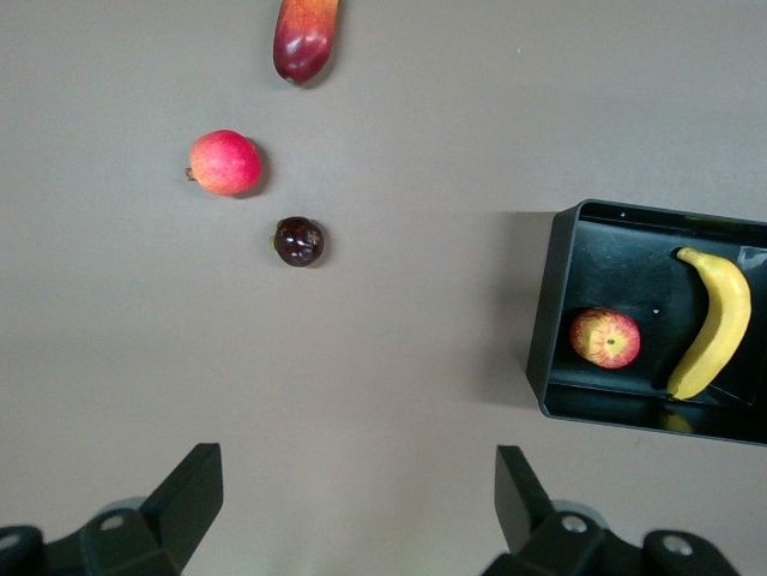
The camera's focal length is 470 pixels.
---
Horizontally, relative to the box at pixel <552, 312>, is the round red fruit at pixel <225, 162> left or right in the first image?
Left.

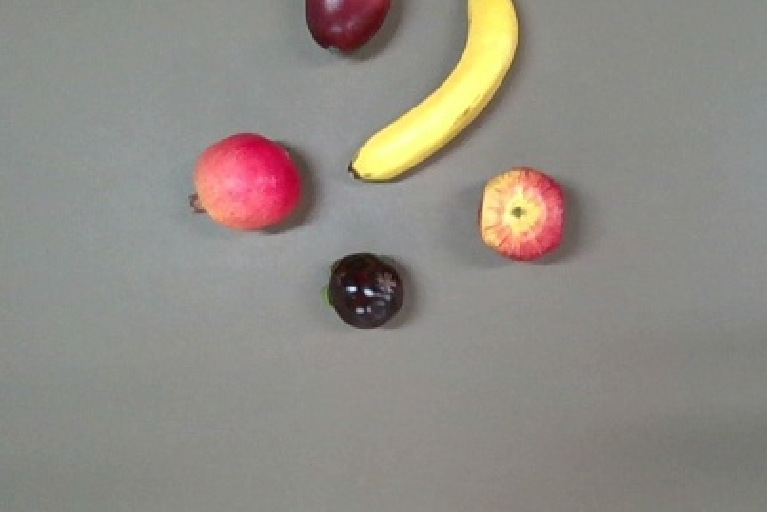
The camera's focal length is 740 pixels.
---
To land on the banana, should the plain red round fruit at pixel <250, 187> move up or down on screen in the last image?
Up.

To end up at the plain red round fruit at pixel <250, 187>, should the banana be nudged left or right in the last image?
Left.

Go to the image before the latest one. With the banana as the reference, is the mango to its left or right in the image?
Left.

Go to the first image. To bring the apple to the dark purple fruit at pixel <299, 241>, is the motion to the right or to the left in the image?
Left.

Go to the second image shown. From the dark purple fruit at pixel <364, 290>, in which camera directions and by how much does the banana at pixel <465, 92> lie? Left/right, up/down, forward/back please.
Right: 7.8 centimeters, up: 15.1 centimeters, back: 0.7 centimeters.

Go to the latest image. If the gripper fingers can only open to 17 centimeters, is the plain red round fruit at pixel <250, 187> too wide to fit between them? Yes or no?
No.

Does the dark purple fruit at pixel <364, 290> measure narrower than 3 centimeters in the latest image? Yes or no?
No.

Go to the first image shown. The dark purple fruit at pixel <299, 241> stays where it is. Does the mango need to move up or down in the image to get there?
Down.

